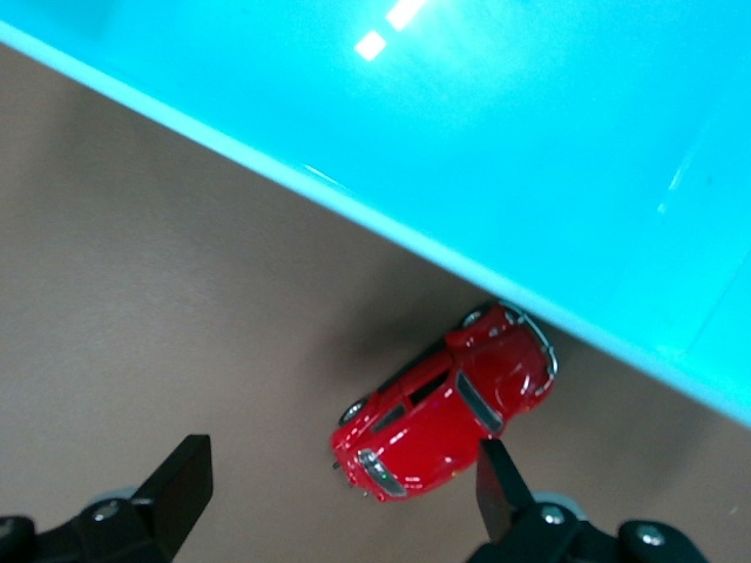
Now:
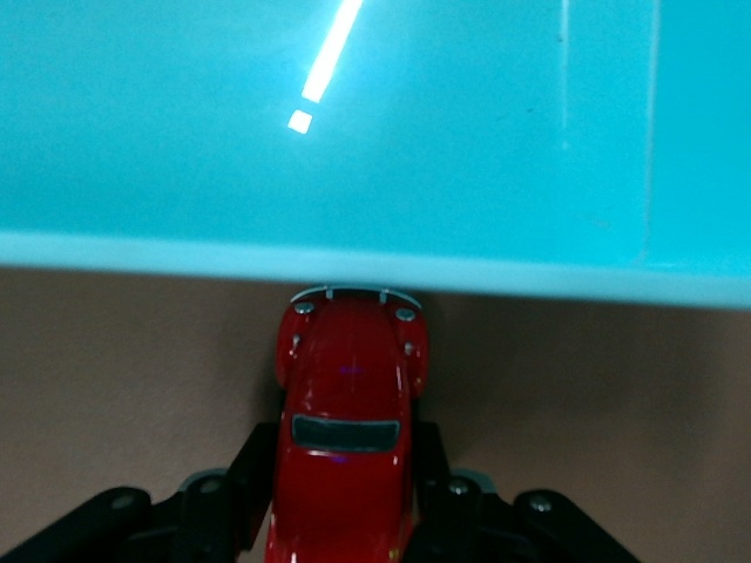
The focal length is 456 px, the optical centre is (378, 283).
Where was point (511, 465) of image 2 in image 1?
[560, 434]
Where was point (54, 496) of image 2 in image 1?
[244, 337]
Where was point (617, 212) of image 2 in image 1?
[713, 299]
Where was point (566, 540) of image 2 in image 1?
on the gripper
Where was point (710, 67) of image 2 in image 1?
out of view
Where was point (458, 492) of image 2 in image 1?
on the gripper
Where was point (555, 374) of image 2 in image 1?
[616, 387]
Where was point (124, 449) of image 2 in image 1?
[305, 324]
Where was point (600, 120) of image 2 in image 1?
[733, 230]
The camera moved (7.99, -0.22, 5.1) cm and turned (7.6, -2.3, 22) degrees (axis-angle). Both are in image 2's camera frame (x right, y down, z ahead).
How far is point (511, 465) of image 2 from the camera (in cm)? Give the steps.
Same point in image 1: (560, 434)
Lens distortion: small
Without the rotation = (560, 434) rotated by (-7.6, 2.3, -22) degrees = (648, 417)
Disparity in x = 648 - 511 = 137 px
Pixels from centre = 648 - 378 = 270 px
Depth = (focal length × move right - pixels from centre × move ahead) / disparity = (456 × 7.99 - 270 × 5.1) / 137 = (3643.44 - 1377) / 137 = 2266.44 / 137 = 16.5 cm
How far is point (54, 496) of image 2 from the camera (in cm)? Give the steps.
Same point in image 1: (244, 337)
Lens distortion: small
Without the rotation = (244, 337) rotated by (-7.6, 2.3, -22) degrees = (301, 442)
Disparity in x = 301 - 54 = 247 px
Pixels from centre = 301 - 378 = -77 px
Depth = (focal length × move right - pixels from centre × move ahead) / disparity = (456 × 7.99 - (-77) × 5.1) / 247 = (3643.44 - (-392.7)) / 247 = 4036.14 / 247 = 16.3 cm
